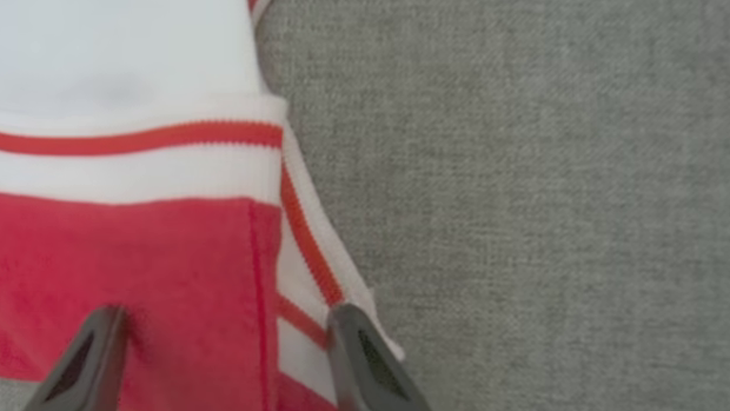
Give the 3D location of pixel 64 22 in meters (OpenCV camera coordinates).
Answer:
(-0.062, -0.038, 0.114)

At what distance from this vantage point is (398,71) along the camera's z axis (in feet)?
0.388

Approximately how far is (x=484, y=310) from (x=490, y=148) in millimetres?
30

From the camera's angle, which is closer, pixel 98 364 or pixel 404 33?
pixel 98 364

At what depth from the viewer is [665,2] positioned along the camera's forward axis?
0.400ft

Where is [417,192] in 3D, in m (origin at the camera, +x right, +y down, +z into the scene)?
(0.009, -0.002, 0.114)

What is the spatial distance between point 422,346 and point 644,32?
0.071 metres

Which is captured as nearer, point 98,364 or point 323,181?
point 98,364

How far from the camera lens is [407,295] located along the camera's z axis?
0.112 m

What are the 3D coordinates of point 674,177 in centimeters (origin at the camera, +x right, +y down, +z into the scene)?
(5.4, -0.4, 11.6)

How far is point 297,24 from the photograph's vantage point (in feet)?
0.393

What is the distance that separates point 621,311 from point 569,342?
1.0 cm

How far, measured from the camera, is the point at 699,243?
0.114 metres

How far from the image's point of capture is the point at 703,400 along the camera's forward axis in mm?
110

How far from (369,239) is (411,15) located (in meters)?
0.044

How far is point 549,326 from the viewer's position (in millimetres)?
111

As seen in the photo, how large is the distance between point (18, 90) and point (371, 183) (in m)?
0.075

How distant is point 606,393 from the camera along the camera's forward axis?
110 millimetres

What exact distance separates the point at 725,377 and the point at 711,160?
38 mm

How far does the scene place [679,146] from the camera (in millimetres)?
117
